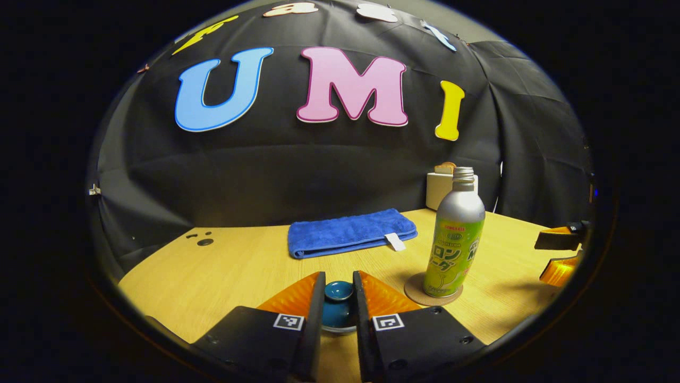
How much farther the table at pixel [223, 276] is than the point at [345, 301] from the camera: 11.7 cm.
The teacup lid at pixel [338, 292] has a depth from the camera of 11.1 cm.
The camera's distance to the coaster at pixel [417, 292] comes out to 19.5 cm.
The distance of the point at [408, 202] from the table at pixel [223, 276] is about 65.0 cm.
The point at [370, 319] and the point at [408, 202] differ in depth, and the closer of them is the point at [370, 319].
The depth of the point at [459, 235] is 14.6 cm.
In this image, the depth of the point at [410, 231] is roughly 39.4 cm.
